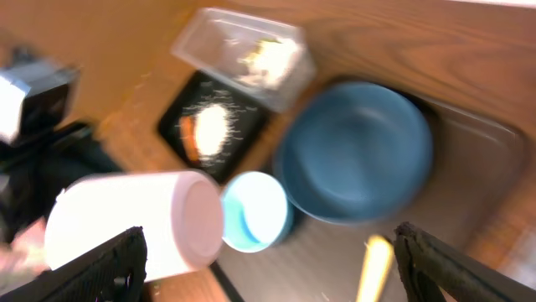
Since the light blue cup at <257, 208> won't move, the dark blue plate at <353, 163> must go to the left in the image to meet it.
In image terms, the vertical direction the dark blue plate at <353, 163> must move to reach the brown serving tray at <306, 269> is down.
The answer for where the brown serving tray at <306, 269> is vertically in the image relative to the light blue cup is down.
